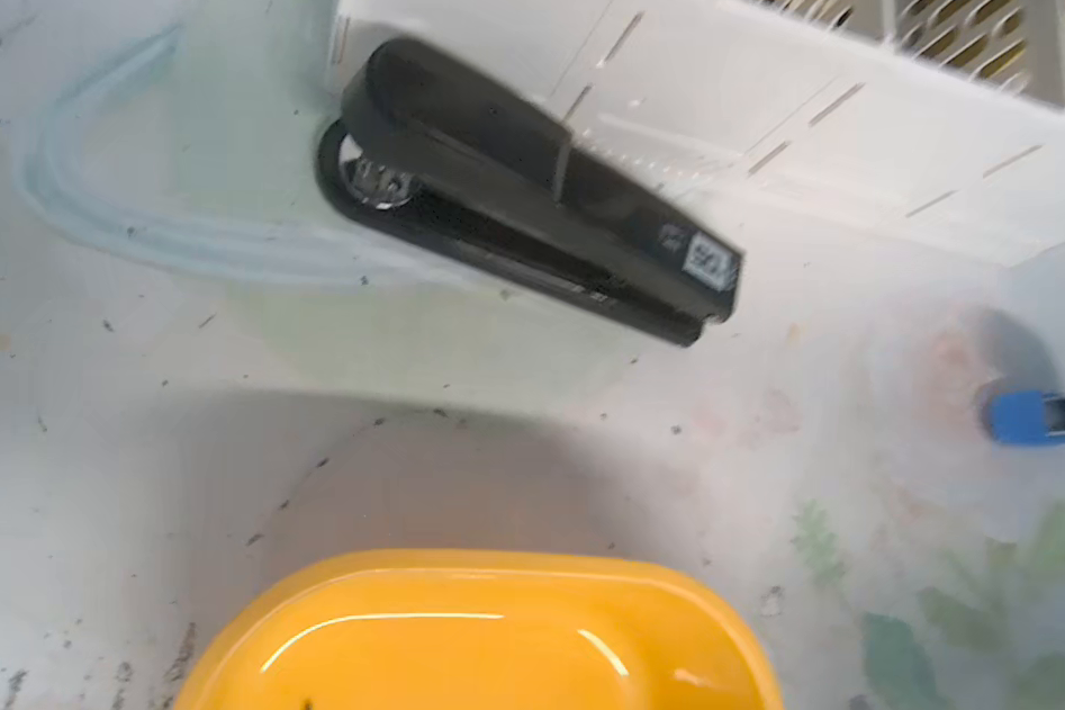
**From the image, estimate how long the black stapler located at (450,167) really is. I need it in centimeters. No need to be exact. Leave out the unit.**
14

